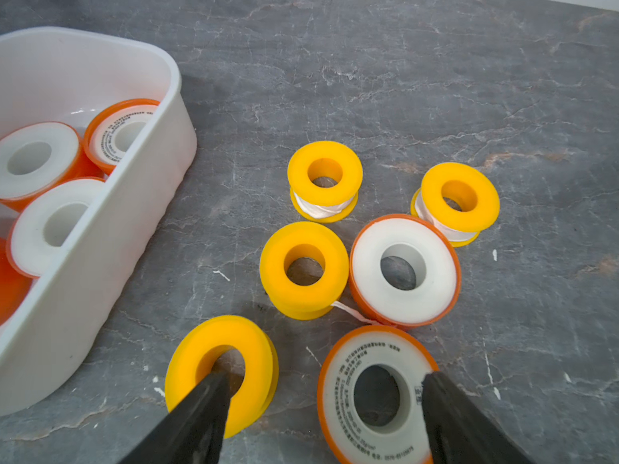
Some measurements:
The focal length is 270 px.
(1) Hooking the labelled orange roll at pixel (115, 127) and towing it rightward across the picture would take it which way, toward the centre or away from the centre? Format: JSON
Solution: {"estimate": "toward the centre"}
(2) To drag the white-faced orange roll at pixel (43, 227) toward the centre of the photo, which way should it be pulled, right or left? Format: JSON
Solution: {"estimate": "right"}
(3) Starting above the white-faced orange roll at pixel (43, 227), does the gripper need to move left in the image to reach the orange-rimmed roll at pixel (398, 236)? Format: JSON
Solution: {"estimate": "no"}
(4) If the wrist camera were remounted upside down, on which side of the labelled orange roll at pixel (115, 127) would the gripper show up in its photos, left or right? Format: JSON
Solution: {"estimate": "left"}
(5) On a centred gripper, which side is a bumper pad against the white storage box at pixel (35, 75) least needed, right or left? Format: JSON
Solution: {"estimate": "right"}
